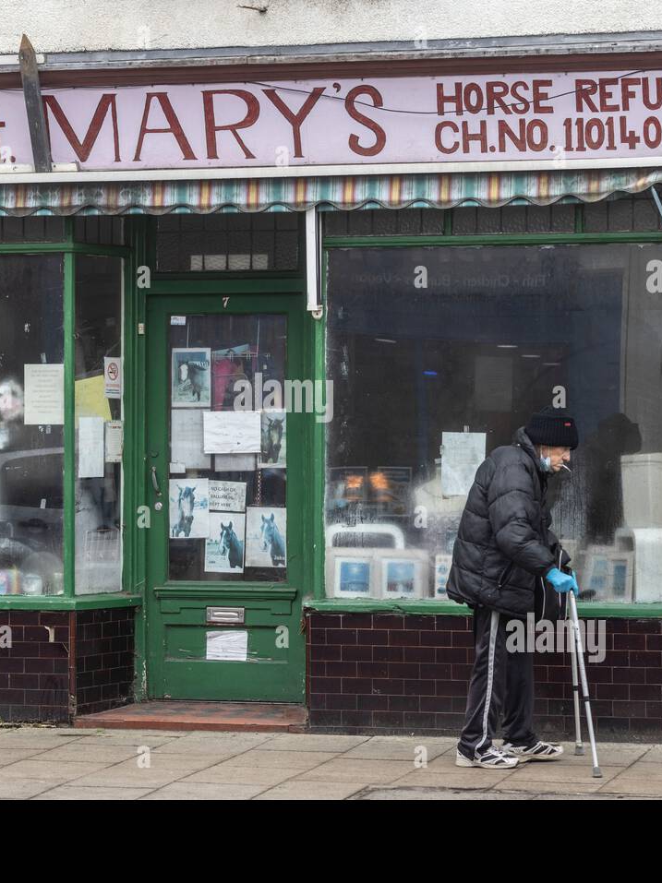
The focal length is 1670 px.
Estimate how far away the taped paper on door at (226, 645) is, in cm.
1103.1
